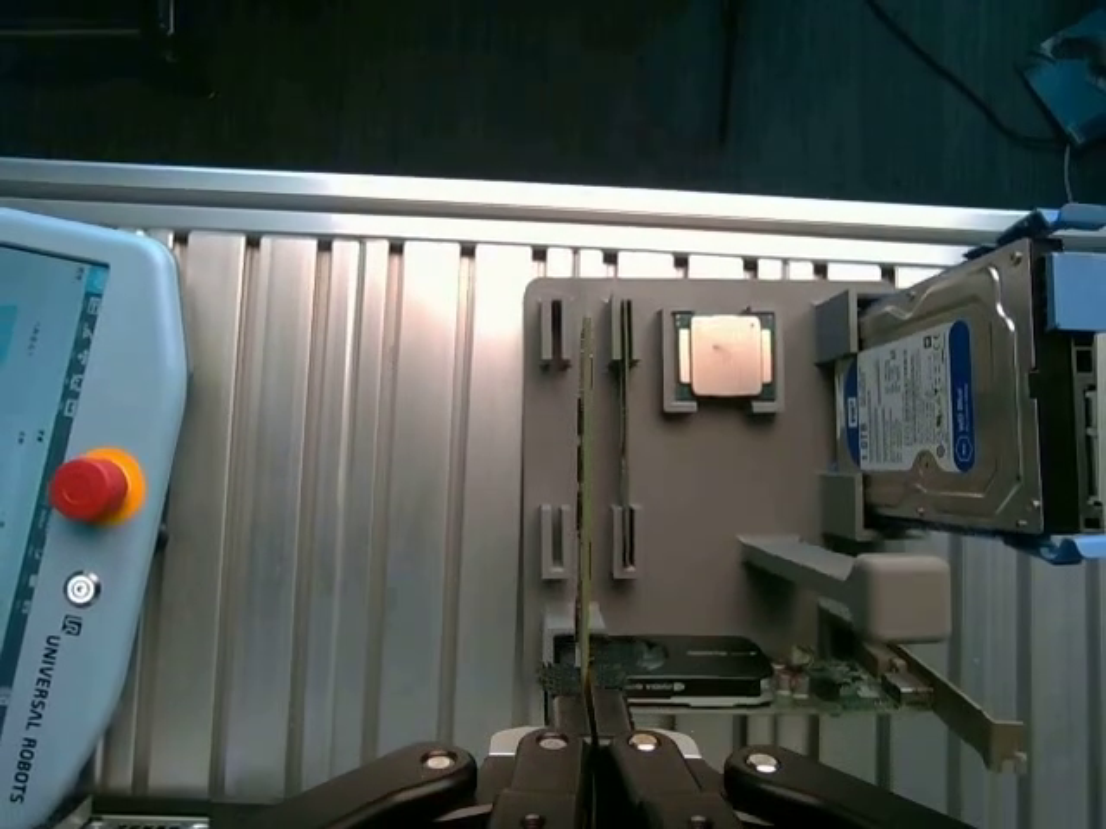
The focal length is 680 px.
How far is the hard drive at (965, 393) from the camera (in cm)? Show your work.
Actual span ≈ 10.1 cm
Endpoints: (960, 264), (972, 528)
Apparent span = √((972 - 960)² + (528 - 264)²) = 264 px
Distance from the camera = focal length × actual span / apparent span = 680 × 10.1 / 264 = 26.0 cm
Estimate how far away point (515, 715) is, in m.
0.363
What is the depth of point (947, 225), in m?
0.389
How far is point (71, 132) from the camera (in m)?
1.210
